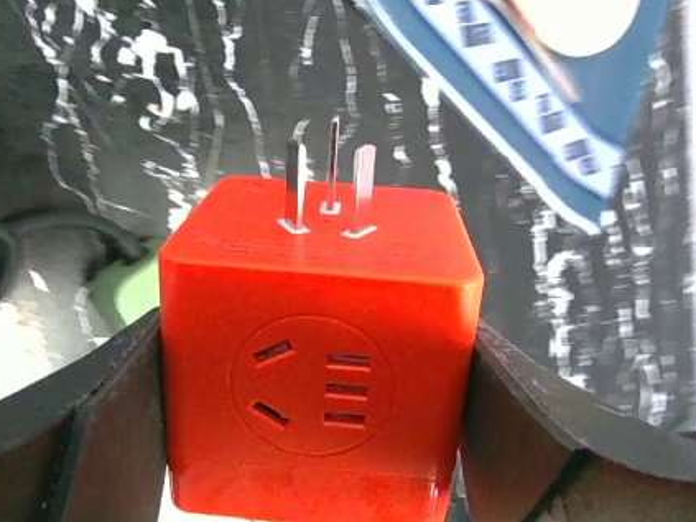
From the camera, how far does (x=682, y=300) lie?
68.4cm

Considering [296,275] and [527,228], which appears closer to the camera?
[296,275]

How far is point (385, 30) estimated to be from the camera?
0.380 metres

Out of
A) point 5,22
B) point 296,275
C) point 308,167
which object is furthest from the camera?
point 308,167

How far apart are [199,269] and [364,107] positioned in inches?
11.31

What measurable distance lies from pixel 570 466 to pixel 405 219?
0.068m

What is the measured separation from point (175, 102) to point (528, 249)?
0.999ft

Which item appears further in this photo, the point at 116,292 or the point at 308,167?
the point at 308,167

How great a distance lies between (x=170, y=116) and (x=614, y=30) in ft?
1.316

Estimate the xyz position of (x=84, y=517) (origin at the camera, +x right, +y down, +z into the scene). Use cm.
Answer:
(-3.4, 3.4, 8.3)

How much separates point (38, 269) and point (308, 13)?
19.5cm

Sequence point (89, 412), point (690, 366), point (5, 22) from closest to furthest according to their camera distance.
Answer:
point (89, 412) < point (5, 22) < point (690, 366)

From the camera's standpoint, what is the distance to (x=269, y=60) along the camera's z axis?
33.5cm

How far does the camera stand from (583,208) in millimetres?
529

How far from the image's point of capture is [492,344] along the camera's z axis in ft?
0.390

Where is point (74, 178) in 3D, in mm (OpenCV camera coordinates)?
(-120, -36, 276)

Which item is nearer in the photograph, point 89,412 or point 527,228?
point 89,412

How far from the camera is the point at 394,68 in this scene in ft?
1.290

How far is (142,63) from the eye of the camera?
0.291 metres

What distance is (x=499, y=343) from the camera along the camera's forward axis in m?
0.121

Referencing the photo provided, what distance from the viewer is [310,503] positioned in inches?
5.16

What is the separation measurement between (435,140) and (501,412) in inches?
13.24

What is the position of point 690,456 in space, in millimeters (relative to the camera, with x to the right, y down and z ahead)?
(37, 21, 71)
